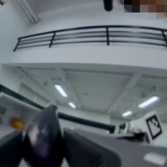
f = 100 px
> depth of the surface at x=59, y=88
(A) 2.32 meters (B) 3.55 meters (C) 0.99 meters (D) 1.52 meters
B
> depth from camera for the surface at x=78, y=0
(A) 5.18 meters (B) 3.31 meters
B
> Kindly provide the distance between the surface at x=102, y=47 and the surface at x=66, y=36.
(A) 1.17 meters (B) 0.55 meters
A
